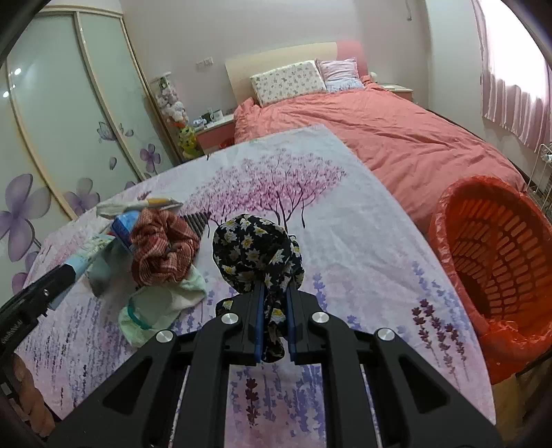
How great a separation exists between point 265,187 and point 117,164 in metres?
1.519

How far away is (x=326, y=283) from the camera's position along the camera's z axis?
0.572ft

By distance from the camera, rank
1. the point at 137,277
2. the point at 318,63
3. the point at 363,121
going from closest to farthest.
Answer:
1. the point at 137,277
2. the point at 363,121
3. the point at 318,63

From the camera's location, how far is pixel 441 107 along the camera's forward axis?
1.844 metres

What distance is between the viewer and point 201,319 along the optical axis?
0.575 feet

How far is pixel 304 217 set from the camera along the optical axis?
0.782 feet

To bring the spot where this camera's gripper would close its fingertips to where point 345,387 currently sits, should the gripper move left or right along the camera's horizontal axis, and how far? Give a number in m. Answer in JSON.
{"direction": "right", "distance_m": 0.017}

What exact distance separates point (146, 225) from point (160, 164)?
6.499 ft

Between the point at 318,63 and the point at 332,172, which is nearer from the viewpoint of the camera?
the point at 332,172

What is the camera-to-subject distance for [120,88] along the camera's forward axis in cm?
115.7

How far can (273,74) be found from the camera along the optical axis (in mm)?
1633

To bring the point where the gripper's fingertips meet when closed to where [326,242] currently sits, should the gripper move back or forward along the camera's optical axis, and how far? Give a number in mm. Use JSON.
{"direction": "forward", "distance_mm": 77}

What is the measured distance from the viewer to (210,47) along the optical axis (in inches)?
58.58

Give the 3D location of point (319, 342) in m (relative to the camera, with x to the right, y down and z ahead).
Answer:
(0.015, 0.042, 0.066)

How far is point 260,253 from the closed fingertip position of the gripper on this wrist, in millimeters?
36

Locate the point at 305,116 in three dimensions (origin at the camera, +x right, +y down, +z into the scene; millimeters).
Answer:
(192, -724, 1291)

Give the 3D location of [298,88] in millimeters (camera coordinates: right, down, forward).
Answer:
(205, -1264, 1672)

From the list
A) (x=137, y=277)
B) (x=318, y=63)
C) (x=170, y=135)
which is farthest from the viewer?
(x=170, y=135)

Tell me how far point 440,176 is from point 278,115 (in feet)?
3.821

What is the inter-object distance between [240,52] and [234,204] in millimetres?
2149

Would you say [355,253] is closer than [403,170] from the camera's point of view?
Yes

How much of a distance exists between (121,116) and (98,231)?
1497mm

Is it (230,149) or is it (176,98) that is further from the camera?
(176,98)

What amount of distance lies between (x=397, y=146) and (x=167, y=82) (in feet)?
6.739

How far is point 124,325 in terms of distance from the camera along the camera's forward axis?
16.5 cm

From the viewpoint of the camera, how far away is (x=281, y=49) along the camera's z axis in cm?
157.3

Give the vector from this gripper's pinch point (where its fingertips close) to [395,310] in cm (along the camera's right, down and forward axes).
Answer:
(9.2, 3.1, 1.0)
